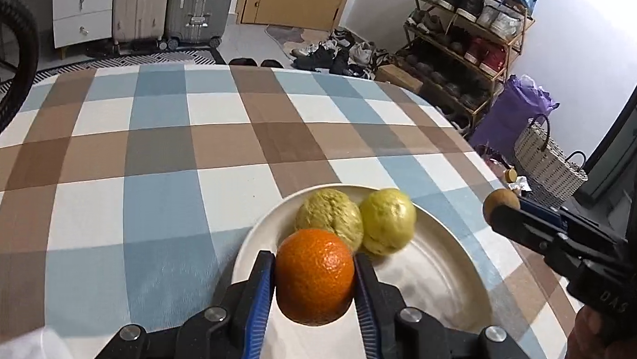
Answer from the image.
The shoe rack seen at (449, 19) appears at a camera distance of 1.368m.
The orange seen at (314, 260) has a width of 0.030m.
